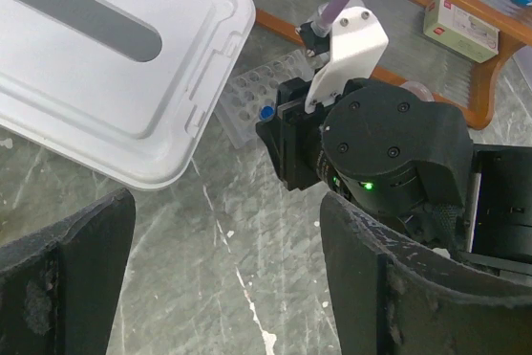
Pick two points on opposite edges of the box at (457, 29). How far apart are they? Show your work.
Physical size ~ 12.3 cm
Opposite edges: (425, 12), (498, 50)
Size in pixels = sqrt((498 - 425)**2 + (50 - 12)**2) = 82 px
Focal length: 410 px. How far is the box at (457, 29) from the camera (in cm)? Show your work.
Depth = focal length * physical size / size in pixels = 410 * 12.3 / 82 = 61.5 cm
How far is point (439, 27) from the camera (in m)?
0.607
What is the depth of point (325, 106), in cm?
31.5
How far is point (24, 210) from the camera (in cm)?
41.9
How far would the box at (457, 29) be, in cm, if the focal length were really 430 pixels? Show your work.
Depth = focal length * physical size / size in pixels = 430 * 12.3 / 82 = 64.5 cm
